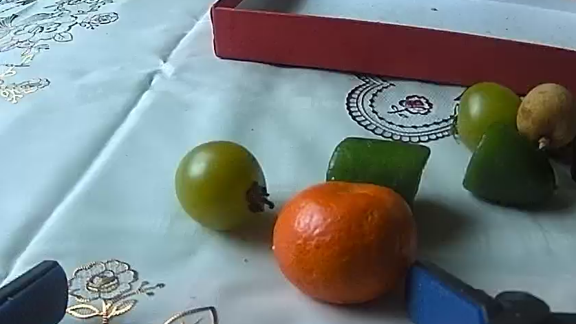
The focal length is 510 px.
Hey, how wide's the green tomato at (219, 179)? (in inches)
It's about 1.2 inches across.
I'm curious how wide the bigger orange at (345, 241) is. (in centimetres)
Something like 4.4 centimetres.
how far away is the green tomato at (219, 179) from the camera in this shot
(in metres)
I'd say 0.180 metres.
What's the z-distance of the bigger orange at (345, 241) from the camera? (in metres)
0.140 metres.
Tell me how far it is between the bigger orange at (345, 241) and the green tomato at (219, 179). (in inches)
Just about 2.2 inches.
